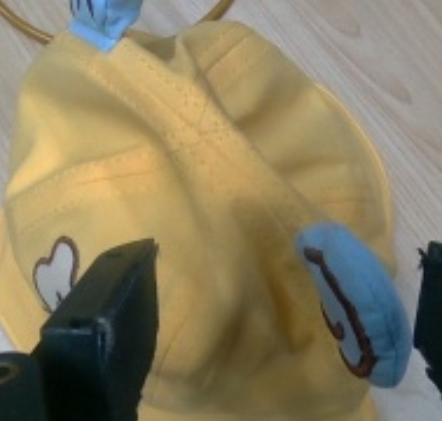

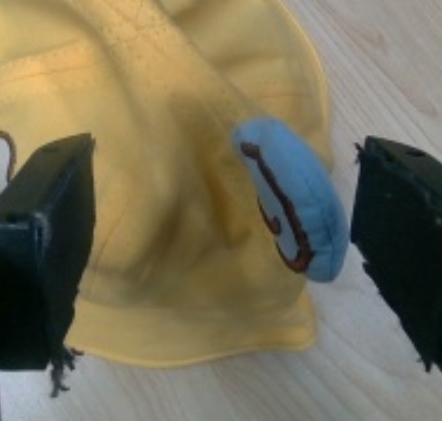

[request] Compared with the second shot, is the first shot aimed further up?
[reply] Yes.
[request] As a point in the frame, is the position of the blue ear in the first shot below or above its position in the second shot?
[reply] Below.
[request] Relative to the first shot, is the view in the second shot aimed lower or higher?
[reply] Lower.
